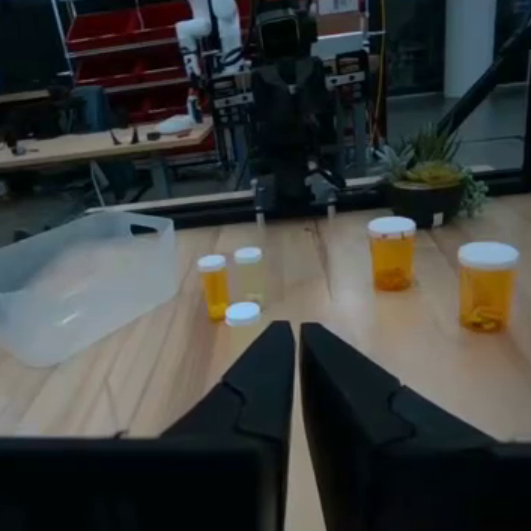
Along the approach direction, how far must the gripper still advance to reach the white cap at 485,254 in inches? A rough figure will do.
=> 11
Relative to the gripper, how far over to the left or right is the white cap at 485,254 in inches? A rough figure will do. Count right as positive.
=> +7
What's the left-right separation from the fingertips to the bottle at 211,265 in inches? A rough figure will do. Use signs: + is right.
=> -2
how much further does the gripper need to advance to be level with the bottle at 211,265
Measure in inches. A rough figure will do.
=> 14
